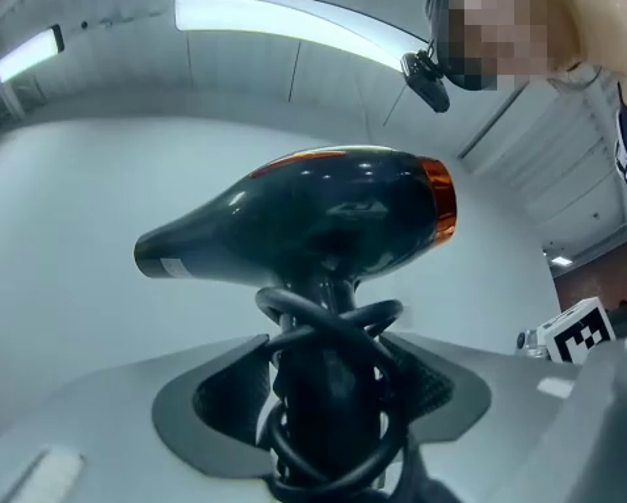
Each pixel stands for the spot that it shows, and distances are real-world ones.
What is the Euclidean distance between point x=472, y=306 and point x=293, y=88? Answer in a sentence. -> The distance of point x=472, y=306 from point x=293, y=88 is about 1686 mm.
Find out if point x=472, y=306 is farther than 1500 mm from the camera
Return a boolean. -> false
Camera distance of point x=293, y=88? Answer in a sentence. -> The camera sees point x=293, y=88 at a depth of 1098 mm.
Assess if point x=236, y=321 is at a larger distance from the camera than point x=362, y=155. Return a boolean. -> true
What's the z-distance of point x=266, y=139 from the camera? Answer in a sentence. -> Point x=266, y=139 appears at a camera distance of 945 mm.
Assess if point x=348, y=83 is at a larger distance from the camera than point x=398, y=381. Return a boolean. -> true
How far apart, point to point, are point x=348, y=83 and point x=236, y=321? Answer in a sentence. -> Point x=348, y=83 and point x=236, y=321 sit about 1465 mm from each other.
